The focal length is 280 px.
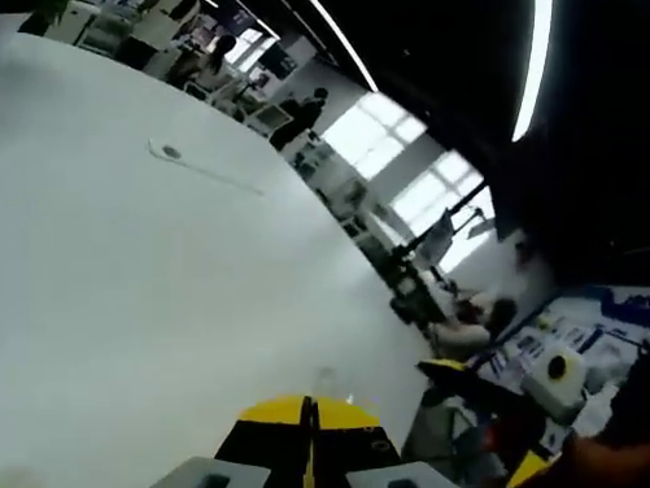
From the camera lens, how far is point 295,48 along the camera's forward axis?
5010mm

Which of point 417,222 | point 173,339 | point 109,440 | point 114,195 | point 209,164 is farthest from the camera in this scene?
point 417,222

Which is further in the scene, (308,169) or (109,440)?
(308,169)

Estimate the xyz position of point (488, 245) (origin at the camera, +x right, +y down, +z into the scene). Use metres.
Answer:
(2.777, -0.021, 4.081)

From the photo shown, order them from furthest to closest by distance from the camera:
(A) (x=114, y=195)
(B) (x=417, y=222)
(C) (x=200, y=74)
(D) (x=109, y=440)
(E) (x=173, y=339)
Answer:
(B) (x=417, y=222)
(C) (x=200, y=74)
(A) (x=114, y=195)
(E) (x=173, y=339)
(D) (x=109, y=440)

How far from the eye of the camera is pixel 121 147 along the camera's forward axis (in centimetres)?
30.9

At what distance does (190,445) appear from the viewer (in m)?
0.134

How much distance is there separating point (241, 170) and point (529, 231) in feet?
15.728

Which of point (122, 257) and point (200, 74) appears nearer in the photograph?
point (122, 257)

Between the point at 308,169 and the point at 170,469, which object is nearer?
the point at 170,469

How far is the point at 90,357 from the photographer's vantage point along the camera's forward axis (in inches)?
4.80

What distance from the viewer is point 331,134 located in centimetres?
543.8

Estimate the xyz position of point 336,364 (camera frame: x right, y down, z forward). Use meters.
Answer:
(0.017, 0.164, 0.352)

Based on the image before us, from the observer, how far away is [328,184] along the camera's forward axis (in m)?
5.063

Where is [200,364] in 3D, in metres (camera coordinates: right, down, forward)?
(-0.104, 0.099, 0.196)

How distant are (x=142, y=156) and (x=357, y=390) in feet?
1.539

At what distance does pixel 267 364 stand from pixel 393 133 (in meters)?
5.445

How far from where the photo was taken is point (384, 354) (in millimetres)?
495

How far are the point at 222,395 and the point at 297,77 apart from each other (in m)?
7.132

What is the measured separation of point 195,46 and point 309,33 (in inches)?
150.06

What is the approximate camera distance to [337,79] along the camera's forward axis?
552.4 centimetres

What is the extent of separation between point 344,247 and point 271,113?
101.56 inches

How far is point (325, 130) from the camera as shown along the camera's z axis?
18.033 feet
